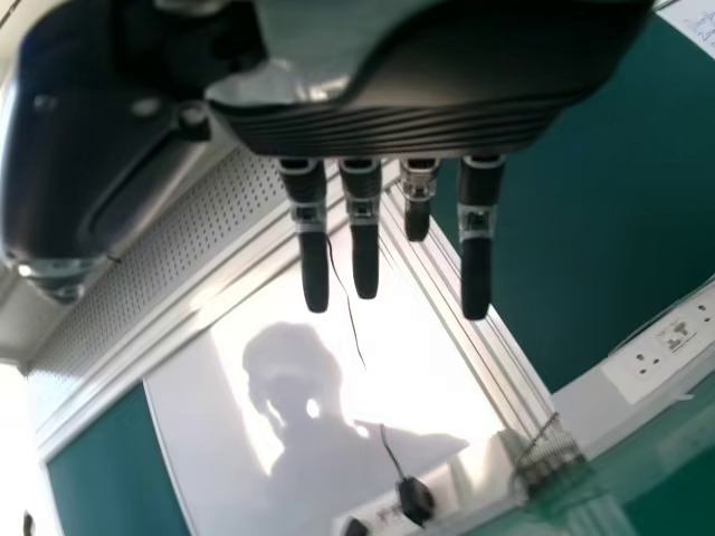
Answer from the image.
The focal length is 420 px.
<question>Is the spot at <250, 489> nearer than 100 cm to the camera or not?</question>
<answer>Yes.</answer>
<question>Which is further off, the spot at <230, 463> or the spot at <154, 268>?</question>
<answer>The spot at <154, 268>.</answer>
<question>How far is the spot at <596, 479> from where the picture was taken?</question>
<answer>~47.0 cm.</answer>
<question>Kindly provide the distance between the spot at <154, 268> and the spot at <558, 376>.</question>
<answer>~88.1 cm.</answer>
